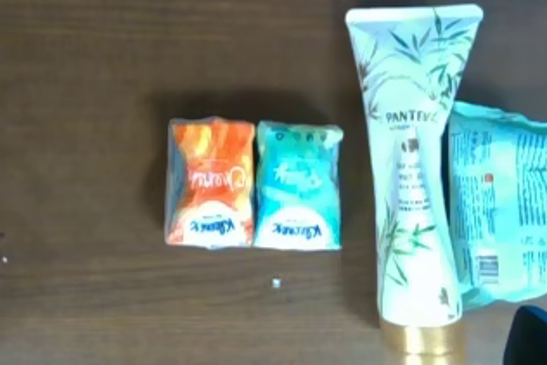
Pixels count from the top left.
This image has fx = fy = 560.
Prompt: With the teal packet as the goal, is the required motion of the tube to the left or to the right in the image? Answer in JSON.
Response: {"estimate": "right"}

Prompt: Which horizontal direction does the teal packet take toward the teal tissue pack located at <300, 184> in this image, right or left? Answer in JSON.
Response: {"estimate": "left"}

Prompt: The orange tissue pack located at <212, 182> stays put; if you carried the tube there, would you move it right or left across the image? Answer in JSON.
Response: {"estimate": "left"}

